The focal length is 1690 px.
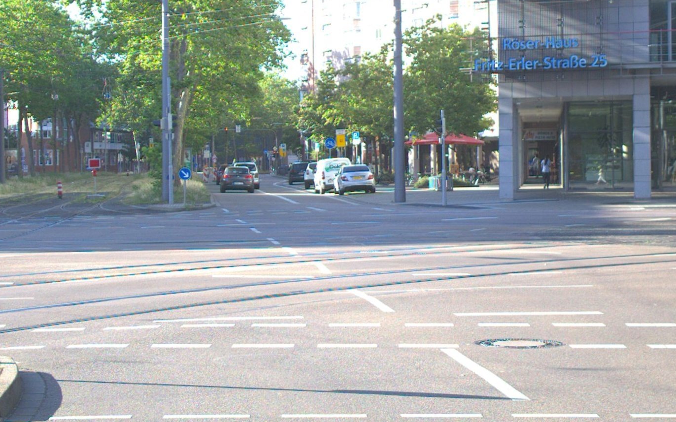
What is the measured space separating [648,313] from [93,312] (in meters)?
5.83

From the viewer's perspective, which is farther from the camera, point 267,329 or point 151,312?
point 151,312

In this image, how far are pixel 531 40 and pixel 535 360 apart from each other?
5038 centimetres

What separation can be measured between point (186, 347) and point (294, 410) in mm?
3641

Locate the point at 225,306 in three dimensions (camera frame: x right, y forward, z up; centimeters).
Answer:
(-124, 1871, -105)

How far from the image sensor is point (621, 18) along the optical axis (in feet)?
207

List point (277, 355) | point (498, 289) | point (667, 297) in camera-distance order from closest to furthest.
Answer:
point (277, 355)
point (667, 297)
point (498, 289)

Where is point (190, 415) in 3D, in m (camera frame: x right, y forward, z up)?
(-0.91, 10.42, -1.26)

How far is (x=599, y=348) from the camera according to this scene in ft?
46.5

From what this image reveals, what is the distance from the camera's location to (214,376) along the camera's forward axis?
1241 cm

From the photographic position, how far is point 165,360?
13404 mm

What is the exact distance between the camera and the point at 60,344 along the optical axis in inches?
579

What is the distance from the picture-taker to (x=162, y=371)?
1270 cm

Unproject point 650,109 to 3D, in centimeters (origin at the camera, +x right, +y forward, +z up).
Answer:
(1161, 6275, 375)

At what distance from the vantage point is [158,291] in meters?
20.8

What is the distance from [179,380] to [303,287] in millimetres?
9264

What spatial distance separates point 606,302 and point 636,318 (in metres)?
1.78

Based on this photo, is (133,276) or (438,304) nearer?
(438,304)

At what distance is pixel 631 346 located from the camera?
14.5m

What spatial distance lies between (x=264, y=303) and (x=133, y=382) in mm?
7089

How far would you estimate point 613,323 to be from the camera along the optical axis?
16301mm

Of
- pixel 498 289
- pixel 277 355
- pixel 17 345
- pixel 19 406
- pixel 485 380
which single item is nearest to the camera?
pixel 19 406

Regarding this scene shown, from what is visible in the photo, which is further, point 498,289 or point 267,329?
point 498,289
